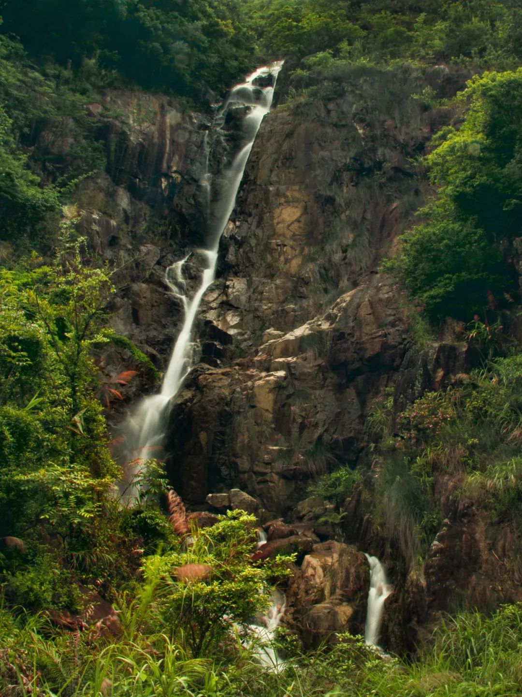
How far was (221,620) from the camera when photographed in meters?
8.16

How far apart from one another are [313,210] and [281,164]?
2.73 m

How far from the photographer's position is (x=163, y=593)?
27.8 ft

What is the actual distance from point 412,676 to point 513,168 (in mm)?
12610

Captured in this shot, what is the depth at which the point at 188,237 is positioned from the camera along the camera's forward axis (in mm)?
26016

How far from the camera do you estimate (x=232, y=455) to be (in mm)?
17547

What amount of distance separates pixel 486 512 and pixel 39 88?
2264cm

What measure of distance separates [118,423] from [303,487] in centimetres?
596

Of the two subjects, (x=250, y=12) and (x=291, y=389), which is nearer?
(x=291, y=389)

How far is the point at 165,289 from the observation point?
77.2ft

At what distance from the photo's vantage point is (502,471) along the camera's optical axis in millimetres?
12273

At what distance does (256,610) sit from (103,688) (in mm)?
2621

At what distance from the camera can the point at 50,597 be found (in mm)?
10070

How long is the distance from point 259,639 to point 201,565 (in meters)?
1.23

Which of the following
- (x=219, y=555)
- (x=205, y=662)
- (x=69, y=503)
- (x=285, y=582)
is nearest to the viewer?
(x=205, y=662)

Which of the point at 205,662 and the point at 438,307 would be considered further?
the point at 438,307

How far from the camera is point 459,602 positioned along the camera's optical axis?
37.3 ft

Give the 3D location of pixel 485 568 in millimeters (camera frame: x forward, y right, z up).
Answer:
(11484, 3924, -3840)

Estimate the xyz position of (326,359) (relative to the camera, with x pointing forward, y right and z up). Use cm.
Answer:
(1836, 181, -32)

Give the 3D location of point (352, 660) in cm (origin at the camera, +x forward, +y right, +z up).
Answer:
(905, 125, -428)

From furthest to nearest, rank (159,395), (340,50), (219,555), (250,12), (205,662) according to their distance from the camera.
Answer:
(250,12), (340,50), (159,395), (219,555), (205,662)

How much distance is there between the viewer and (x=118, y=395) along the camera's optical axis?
61.9 feet

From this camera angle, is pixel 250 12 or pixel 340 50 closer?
pixel 340 50
